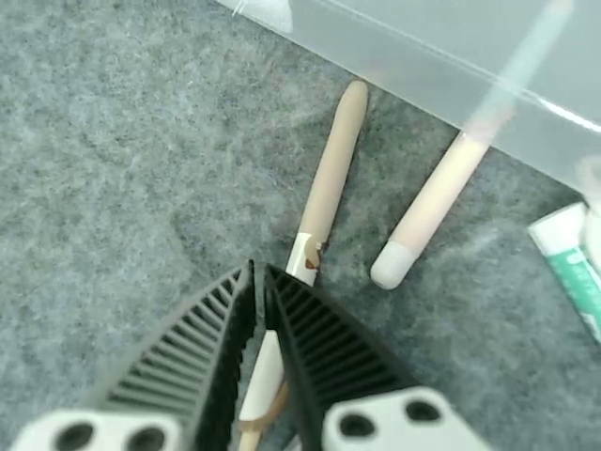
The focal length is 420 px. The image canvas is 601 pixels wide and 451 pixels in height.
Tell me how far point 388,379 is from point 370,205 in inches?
3.24

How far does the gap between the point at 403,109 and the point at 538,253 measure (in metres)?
0.073

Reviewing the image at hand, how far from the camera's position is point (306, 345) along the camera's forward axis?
0.099m

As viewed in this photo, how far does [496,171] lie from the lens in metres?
0.160

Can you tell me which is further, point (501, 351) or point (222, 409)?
point (501, 351)

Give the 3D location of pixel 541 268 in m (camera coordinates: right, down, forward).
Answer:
(0.087, 0.014, 0.152)

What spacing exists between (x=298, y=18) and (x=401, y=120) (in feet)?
0.190

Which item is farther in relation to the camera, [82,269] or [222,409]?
[82,269]

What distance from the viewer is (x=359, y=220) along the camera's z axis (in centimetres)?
15.9

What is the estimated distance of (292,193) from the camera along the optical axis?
6.45 inches

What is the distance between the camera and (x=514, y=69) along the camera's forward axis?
0.163 metres

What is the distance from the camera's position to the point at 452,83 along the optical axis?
0.164 m

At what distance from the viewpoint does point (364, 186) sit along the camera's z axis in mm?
161

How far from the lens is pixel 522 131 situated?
159 mm

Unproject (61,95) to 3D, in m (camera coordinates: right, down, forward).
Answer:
(-0.098, -0.055, 0.175)

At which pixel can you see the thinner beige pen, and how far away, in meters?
(329, 183), 0.155 meters

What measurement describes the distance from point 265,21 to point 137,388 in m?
0.145
